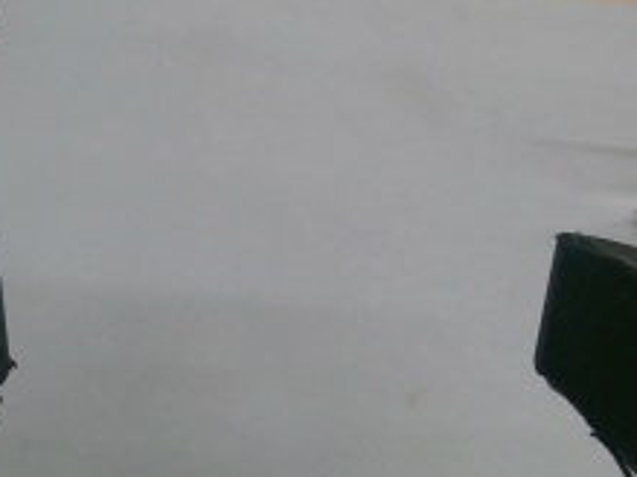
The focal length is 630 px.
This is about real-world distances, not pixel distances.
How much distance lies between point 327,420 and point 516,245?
112mm

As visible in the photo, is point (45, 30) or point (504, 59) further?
point (504, 59)

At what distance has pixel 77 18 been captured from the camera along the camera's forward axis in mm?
290

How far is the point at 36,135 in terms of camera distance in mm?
225

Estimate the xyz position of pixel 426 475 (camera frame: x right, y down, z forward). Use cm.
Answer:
(2.7, 6.2, 17.0)

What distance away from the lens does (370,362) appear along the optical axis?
0.191 metres

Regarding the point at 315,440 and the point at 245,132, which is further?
the point at 245,132

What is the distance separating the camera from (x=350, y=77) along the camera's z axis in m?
0.309

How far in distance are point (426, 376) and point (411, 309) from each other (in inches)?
0.99

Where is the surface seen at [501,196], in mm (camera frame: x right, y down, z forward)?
(71, -17, 268)

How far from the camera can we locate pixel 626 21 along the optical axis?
433 mm

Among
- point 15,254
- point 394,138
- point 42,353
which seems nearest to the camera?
point 42,353

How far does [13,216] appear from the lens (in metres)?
0.193

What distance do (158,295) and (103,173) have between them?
2.34 inches

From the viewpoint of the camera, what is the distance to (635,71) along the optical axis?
38.2cm

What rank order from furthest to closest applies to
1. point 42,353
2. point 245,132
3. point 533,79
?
point 533,79 > point 245,132 > point 42,353

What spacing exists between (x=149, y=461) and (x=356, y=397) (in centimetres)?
6.1

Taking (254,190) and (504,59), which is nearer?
(254,190)

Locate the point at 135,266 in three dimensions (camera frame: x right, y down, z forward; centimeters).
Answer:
(-5.8, 0.9, 19.3)

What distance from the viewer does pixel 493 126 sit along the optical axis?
0.306m

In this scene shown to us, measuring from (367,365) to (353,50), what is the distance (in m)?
0.190

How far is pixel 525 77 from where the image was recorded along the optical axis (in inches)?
13.77

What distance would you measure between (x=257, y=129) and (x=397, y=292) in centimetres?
9.2
